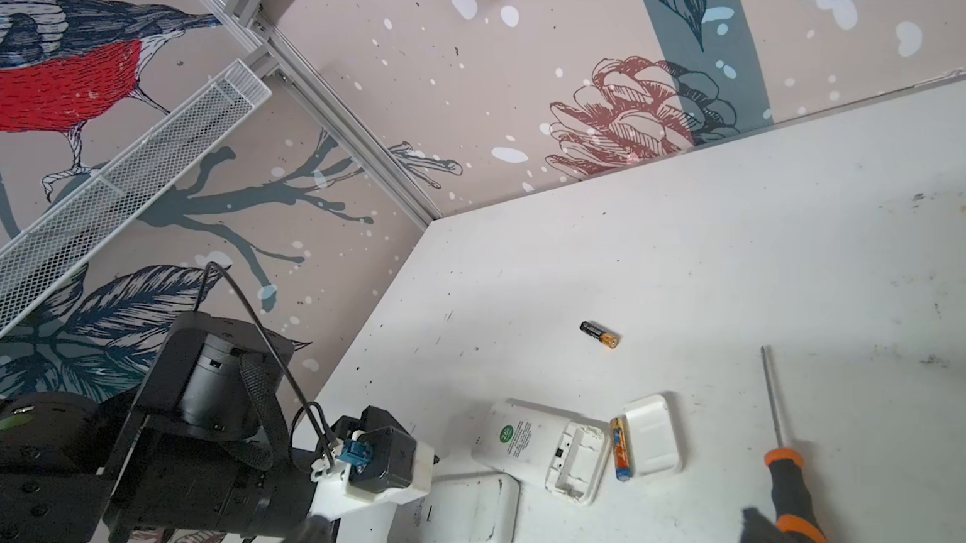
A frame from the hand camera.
<question>If the green-stickered remote control at pixel (526, 441) were stacked directly on top of the orange-and-black screwdriver at pixel (784, 477), which way would the green-stickered remote control at pixel (526, 441) have to shift sideways in the image: left or right?</question>
<answer>right</answer>
<question>From the wrist camera's view, if the gripper slides right, is it moving toward or away from the orange-and-black screwdriver at pixel (784, 477)?</question>
<answer>toward</answer>
<question>If the image were flipped top to bottom before planning, on which side, left or right, would the loose cover at pixel (652, 435) appear?</question>
<answer>right</answer>
<question>Would tapping the loose cover at pixel (652, 435) from the right move it closer to the middle of the image?</question>
<answer>yes</answer>
